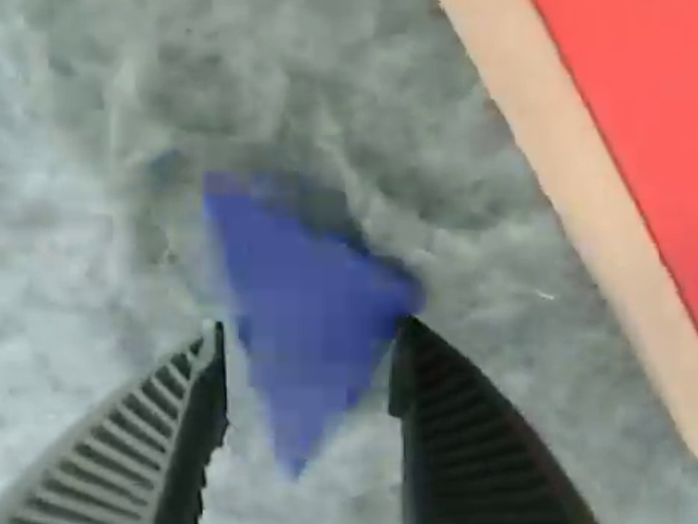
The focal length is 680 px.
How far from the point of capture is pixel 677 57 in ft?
0.333

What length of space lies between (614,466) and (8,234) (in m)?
0.120

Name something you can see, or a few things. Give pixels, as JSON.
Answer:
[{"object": "dark blue triangle", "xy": [306, 307]}]

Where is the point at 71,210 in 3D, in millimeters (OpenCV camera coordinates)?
(-45, -8, 107)

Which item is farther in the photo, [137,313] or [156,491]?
[137,313]

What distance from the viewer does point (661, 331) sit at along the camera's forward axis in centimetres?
12.1

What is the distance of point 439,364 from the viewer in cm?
11.1

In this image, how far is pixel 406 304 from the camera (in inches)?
4.63

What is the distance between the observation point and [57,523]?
0.077 metres

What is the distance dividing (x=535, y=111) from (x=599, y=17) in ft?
0.048

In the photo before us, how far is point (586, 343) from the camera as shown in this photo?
12.6 centimetres

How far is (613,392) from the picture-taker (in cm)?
13.1

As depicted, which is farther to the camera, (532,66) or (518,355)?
(518,355)

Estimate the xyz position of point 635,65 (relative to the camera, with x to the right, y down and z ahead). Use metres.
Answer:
(0.040, -0.028, 0.101)

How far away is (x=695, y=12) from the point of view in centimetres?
9.9

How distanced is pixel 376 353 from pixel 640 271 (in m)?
0.045

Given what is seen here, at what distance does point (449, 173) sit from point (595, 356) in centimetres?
4.5

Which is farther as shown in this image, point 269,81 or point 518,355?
point 518,355
